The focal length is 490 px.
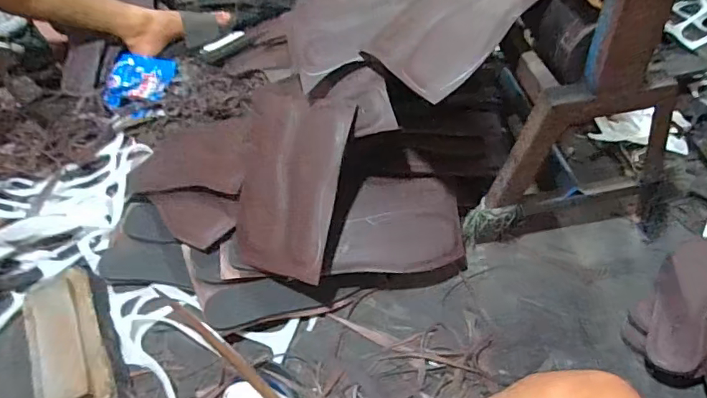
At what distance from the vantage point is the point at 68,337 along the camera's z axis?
69.0 cm

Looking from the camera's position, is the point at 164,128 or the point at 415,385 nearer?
the point at 415,385

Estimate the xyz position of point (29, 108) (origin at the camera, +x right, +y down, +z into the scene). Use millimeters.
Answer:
(-635, -177, 1071)

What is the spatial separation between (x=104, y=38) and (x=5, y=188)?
419 millimetres

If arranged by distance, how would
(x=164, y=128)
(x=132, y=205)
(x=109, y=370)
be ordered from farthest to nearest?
(x=164, y=128) → (x=132, y=205) → (x=109, y=370)

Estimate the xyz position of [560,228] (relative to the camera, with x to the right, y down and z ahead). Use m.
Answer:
(0.371, 0.052, 0.829)

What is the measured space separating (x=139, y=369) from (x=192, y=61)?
0.735m

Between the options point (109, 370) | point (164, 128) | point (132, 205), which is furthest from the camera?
point (164, 128)

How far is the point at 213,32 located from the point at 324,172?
0.696 m

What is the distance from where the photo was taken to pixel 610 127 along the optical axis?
38.60 inches

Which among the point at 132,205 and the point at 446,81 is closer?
the point at 446,81

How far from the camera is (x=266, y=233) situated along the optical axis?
0.737 metres

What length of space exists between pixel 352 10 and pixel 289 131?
0.200 meters

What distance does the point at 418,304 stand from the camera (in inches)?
28.98

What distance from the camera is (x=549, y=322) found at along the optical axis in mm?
702

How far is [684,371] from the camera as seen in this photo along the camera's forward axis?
0.574 meters

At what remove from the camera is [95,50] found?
1.153 metres

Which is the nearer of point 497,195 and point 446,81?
point 446,81

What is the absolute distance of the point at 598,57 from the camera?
56.4 centimetres

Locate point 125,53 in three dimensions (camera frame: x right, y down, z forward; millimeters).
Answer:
(-495, -320, 1170)

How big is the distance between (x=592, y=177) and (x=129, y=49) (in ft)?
3.359

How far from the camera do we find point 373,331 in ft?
2.347

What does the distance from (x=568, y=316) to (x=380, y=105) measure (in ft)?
1.393
